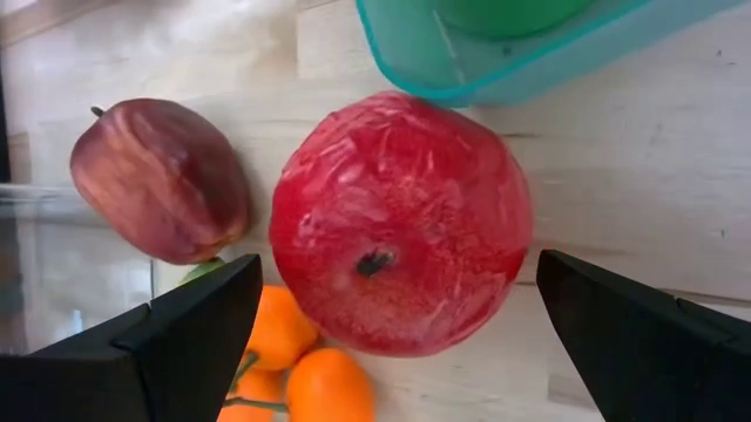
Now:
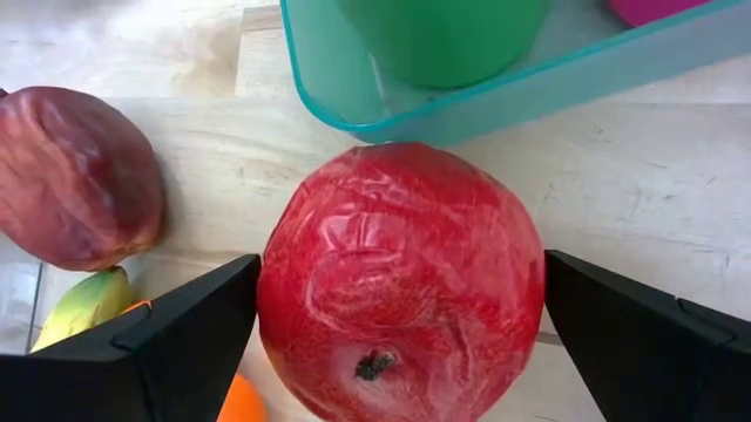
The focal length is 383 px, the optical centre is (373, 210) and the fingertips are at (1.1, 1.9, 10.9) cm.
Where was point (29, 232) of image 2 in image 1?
[142, 234]
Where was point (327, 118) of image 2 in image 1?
[409, 87]
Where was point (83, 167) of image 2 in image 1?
[176, 169]
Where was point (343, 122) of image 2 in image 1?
[426, 88]
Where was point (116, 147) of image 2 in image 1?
[199, 146]
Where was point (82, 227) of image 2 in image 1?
[184, 225]
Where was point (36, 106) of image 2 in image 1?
[129, 118]
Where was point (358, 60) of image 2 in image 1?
[426, 19]
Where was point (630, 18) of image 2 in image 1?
out of view
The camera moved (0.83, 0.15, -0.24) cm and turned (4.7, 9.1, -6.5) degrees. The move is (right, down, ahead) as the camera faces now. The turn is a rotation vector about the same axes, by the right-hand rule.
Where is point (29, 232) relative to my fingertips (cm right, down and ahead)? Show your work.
Match in image 1: (142, 234)
Lens distortion: small, but the point shifts too little to triangulate reliably
Depth ~ 14.6 cm
Right of the camera ~ -13.3 cm
Down from the camera ~ 0.9 cm
From the fingertips = (right, down, depth) - fingertips = (-13.3, 0.9, 14.6) - (1.1, 1.9, 10.9) = (-14.4, -1.0, 3.7) cm
Between the fingers? no
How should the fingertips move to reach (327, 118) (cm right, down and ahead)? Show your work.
Match in image 1: (409, 87)
Lens distortion: small
Without the rotation = (409, 87) rotated by (-4.7, -9.1, 6.5) degrees = (360, 123)
Disparity in x = 360 - 327 = 33 px
Pixels from centre = 360 - 373 = -13 px
Depth = (focal length * move right - pixels from centre * move ahead) / disparity = (383 * 0.83 - (-13) * (-0.24)) / 33 = (317.89 - 3.12) / 33 = 314.77 / 33 = 9.5 cm
Right of the camera = (x - centre x) * depth / focal length = (327 - 373) * 9.5 / 383 = -1.1 cm
Down from the camera = (y - centre y) * depth / focal length = (118 - 210) * 9.5 / 383 = -2.3 cm
From the fingertips = (right, down, depth) - fingertips = (-1.1, -2.3, 9.5) - (1.1, 1.9, 10.9) = (-2.2, -4.2, -1.4) cm
Between the fingers? no
